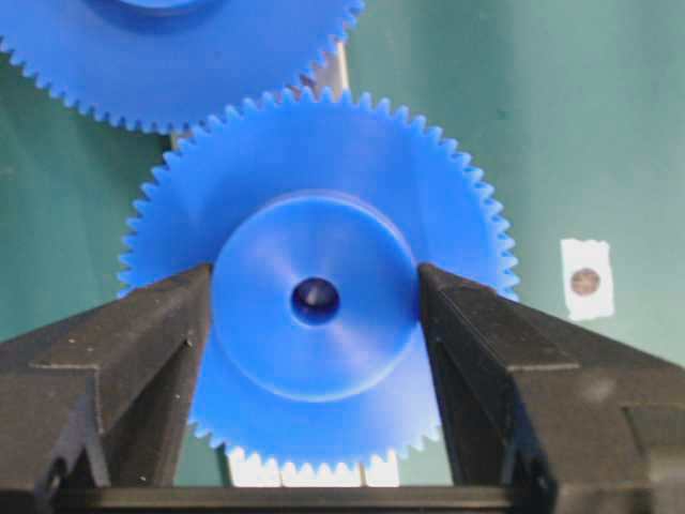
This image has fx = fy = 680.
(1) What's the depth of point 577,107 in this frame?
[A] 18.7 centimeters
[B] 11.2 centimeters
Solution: A
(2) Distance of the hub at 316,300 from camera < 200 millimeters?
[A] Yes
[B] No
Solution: A
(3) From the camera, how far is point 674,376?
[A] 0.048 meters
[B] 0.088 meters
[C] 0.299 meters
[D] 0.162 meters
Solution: B
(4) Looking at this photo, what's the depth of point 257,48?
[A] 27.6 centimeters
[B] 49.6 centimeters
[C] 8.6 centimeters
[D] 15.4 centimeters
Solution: D
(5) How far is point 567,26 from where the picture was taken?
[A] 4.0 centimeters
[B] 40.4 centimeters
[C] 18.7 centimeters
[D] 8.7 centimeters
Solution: C
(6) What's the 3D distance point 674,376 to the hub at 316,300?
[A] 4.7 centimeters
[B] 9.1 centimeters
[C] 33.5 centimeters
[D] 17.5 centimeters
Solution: B
